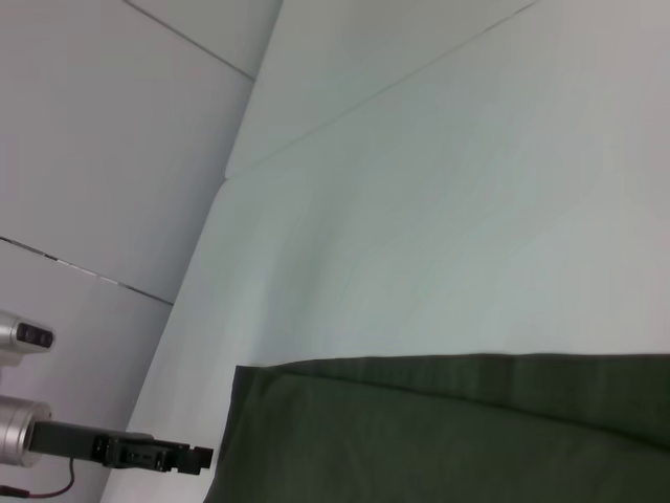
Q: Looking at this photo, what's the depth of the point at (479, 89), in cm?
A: about 49.9 cm
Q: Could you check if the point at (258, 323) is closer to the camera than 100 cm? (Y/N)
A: Y
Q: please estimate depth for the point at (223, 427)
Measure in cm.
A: about 63.6 cm
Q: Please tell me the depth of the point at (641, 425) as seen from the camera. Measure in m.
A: about 0.274 m
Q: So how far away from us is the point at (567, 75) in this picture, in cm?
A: about 42.1 cm
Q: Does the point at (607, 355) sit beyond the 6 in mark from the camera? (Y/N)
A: Y
